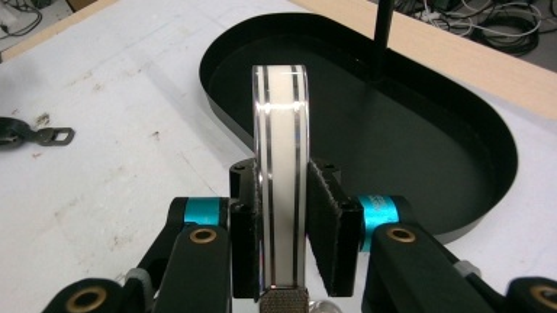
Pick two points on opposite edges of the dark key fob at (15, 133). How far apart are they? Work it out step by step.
Physical size ≈ 2.9 cm
Endpoints: (15, 119), (15, 145)
Size in the image = 145 − 119 = 26 px
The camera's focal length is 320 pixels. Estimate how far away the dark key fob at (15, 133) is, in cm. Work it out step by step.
Depth = focal length × physical size / size in the image = 320 × 2.9 / 26 = 35.7 cm
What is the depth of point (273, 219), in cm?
9.3
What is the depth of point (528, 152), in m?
0.243
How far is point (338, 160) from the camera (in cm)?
26.8
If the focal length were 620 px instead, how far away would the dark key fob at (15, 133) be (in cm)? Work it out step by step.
Depth = focal length × physical size / size in the image = 620 × 2.9 / 26 = 69.2 cm
